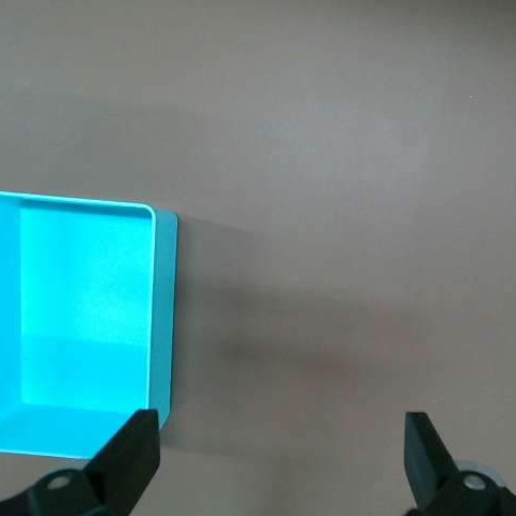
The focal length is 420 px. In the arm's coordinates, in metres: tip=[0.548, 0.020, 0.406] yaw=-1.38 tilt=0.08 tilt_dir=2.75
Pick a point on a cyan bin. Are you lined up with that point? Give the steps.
Cyan bin: pixel (161, 324)
Spot straight below the gripper: (315, 261)
Error right in the picture ≈ -0.198 m
Error up in the picture ≈ -0.071 m
Picture right, in the arm's axes = (cos(yaw), sin(yaw)) = (cos(-1.38), sin(-1.38)) = (0.190, -0.982)
Picture up, in the arm's axes = (-sin(yaw), cos(yaw)) = (0.982, 0.190)
Move = error right × picture right + error up × picture up = -0.198 × (0.190, -0.982) + (-0.071) × (0.982, 0.190) = (-0.107, 0.181) m
Target = tip + move = (0.548, 0.020) + (-0.107, 0.181) = (0.441, 0.201) m
Distance to move = √((-0.107)² + 0.181²) = 0.210 m
Lined up (within 0.02 m)? 0.210 ≥ 0.02, so no
